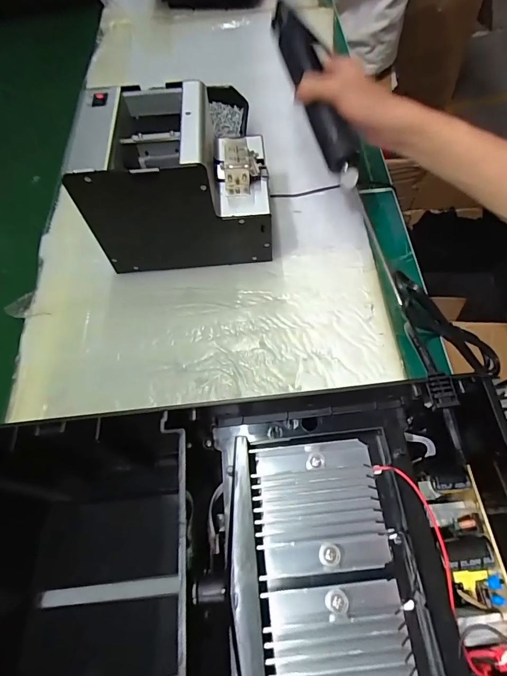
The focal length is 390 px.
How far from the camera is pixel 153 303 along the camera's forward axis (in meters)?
0.432

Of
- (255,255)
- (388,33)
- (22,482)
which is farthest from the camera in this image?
(388,33)

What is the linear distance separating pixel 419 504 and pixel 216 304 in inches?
10.74

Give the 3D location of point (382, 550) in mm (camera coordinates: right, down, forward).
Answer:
(74, 121, 226)

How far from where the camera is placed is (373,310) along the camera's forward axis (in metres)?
0.409

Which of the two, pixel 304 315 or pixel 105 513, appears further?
pixel 304 315

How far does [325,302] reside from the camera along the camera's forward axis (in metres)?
0.417

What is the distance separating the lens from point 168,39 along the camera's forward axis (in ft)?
2.259

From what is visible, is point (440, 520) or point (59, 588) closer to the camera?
point (440, 520)

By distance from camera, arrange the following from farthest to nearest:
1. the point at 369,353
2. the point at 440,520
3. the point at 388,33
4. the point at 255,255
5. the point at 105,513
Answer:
the point at 388,33, the point at 255,255, the point at 369,353, the point at 105,513, the point at 440,520

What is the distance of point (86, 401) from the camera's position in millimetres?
382

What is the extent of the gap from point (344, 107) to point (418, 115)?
0.233 ft

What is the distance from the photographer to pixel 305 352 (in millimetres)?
394

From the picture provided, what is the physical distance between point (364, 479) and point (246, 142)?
0.337 meters

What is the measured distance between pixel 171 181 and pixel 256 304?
0.151 m

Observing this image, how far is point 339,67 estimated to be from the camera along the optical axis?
375 millimetres

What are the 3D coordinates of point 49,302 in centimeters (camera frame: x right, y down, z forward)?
(-23.1, -4.1, 44.8)

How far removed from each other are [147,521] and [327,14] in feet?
2.871

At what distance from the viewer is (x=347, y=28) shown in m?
0.942

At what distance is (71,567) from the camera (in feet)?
1.039

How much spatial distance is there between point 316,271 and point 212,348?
0.146m

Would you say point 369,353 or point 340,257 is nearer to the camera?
point 369,353

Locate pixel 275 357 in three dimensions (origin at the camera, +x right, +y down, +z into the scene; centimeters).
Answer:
(2.3, 1.9, 39.4)
